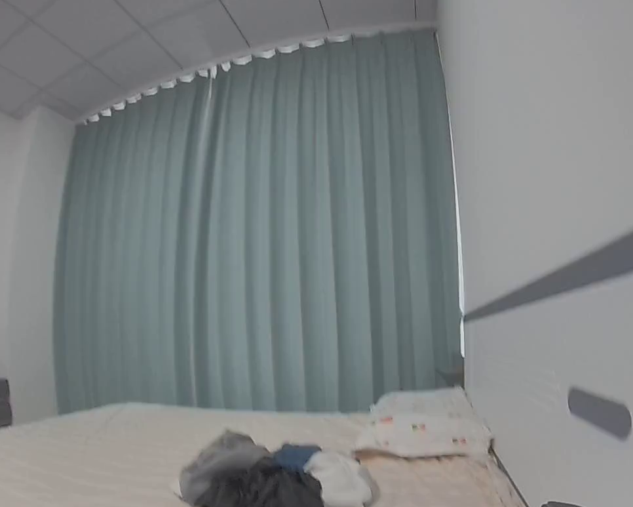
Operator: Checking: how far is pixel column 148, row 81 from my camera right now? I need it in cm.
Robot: roughly 278.5 cm
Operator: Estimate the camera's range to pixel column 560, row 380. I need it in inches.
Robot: roughly 15.7 in
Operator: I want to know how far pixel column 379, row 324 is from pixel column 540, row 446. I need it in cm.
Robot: roughly 145.2 cm
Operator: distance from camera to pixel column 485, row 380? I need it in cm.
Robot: roughly 92.5 cm
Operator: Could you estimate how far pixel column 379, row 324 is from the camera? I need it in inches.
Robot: roughly 73.9 in
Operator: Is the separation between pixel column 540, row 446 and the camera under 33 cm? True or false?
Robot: false
